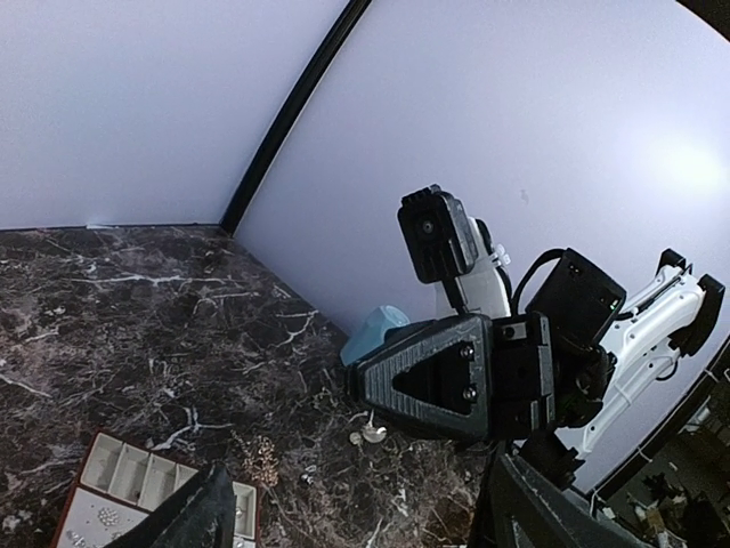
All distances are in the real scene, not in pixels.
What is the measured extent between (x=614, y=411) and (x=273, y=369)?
45.4 centimetres

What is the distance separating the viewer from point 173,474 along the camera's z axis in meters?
0.279

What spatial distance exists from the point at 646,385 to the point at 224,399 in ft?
1.704

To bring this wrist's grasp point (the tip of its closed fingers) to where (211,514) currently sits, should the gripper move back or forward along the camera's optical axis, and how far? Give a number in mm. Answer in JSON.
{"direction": "back", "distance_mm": 23}

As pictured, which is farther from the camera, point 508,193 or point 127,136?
point 508,193

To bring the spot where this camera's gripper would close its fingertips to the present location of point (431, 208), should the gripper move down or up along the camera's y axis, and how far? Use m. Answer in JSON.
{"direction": "up", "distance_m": 0.092}

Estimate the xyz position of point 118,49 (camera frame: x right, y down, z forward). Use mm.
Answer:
(-326, -310, 407)

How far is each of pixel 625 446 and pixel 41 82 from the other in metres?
1.133

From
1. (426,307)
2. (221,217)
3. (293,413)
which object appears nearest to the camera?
(293,413)

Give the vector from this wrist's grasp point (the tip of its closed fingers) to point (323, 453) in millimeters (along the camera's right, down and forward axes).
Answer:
(-40, 156, 336)

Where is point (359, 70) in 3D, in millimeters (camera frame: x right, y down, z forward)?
(9, -429, 742)

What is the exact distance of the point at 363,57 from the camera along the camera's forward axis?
736mm

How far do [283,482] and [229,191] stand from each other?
0.648m

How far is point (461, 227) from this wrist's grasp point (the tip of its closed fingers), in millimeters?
159

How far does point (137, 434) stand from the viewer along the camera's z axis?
12.06 inches

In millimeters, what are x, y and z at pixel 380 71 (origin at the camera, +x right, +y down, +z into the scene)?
(51, -416, 724)

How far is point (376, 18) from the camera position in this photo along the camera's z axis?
714mm

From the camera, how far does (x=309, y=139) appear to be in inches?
31.57

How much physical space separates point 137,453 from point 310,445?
0.693ft

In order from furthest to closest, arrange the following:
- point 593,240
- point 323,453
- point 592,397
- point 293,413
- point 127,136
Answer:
point 593,240 → point 127,136 → point 293,413 → point 323,453 → point 592,397

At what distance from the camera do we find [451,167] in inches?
27.08

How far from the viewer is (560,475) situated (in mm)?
412

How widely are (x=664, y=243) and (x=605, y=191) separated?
5.82 inches

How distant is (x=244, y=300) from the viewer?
620 millimetres

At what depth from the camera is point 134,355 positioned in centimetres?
38.4

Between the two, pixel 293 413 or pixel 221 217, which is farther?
pixel 221 217
